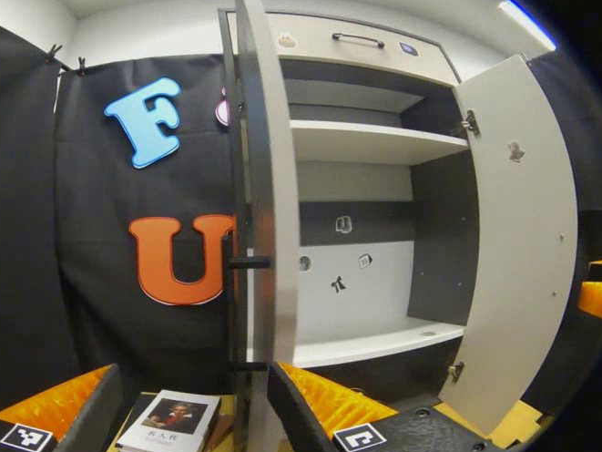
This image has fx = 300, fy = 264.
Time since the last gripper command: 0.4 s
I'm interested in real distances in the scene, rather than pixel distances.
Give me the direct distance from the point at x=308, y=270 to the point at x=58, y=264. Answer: 73.8 centimetres.
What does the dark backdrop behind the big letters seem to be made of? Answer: It seems to be made of black fabric.
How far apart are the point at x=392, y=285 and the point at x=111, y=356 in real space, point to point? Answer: 89.0 centimetres.
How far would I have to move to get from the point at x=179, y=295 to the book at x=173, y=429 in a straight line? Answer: 44.7 centimetres.
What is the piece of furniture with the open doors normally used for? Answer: Storing things
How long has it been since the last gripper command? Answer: It has been 0.4 seconds since the last gripper command.
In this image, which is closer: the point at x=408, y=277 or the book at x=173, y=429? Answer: The book at x=173, y=429.
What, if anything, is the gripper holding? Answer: The gripper doesn't appear to be holding anything.
